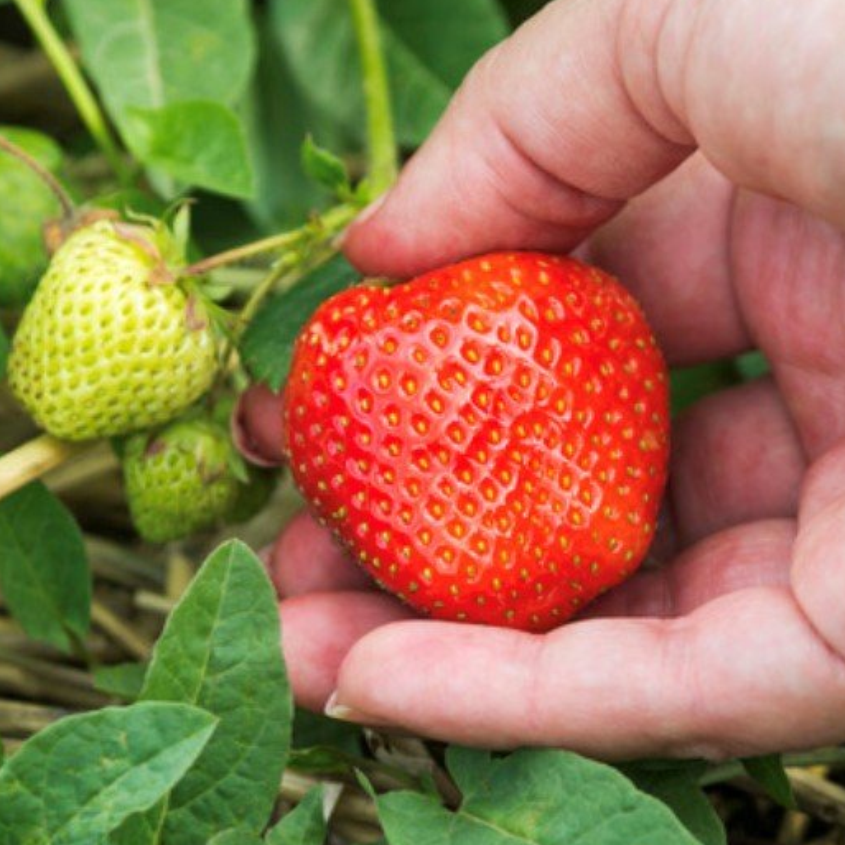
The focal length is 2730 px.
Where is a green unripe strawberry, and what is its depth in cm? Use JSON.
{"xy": [111, 336], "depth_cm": 31.9}
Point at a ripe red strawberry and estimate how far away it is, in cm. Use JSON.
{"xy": [483, 435], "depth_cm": 31.1}
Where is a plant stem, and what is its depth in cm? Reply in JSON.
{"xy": [364, 32], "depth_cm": 39.6}
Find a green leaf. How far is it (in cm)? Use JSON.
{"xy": [555, 840], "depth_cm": 28.6}
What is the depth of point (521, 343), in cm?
31.4
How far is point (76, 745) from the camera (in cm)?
28.4
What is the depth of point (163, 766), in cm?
28.1
